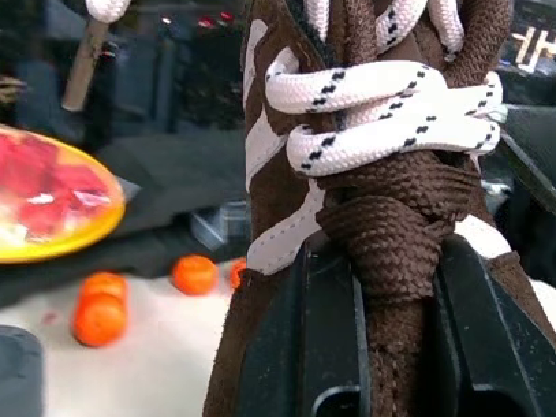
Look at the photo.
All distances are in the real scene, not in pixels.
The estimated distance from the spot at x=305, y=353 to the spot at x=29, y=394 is 316 millimeters.
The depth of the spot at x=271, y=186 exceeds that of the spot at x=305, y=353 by 54 millimeters.
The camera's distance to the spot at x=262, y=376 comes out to 63 millimeters.
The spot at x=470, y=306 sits 66 millimeters from the camera.
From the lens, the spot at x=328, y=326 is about 65 millimeters away.
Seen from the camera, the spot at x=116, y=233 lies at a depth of 472 millimeters.
